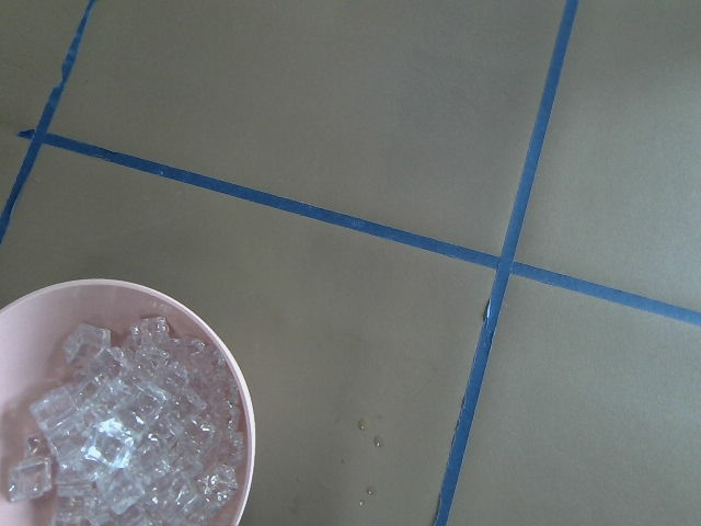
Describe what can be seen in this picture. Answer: A pink bowl holding many clear, ice-like cubes sits on a dull brownish-grey surface. Blue strips that look like tape cross the surface and divide it into sections. A few small clear droplets lie on the surface to the right of the bowl.
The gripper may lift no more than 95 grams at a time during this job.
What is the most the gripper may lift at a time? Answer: The gripper may lift at most 95 grams at a time.
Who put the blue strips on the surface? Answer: Can't tell from the photo.
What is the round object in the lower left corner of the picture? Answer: It is a pink bowl, partly cut off by the edge of the picture.
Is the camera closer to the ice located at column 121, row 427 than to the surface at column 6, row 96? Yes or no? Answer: yes
